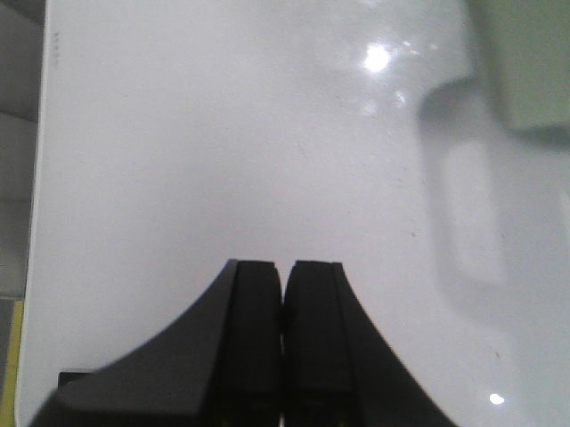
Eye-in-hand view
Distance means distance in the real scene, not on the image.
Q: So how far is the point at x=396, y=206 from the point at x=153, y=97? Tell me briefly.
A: Roughly 247 mm.
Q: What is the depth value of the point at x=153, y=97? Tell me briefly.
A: Looks like 411 mm.
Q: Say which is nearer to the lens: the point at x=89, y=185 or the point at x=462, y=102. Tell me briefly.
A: Going with the point at x=462, y=102.
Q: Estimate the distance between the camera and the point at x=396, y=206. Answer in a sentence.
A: I'd estimate 315 mm.
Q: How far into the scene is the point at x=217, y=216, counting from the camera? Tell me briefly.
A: Roughly 361 mm from the viewpoint.
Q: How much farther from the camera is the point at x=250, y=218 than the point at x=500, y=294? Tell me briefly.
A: Roughly 68 mm.
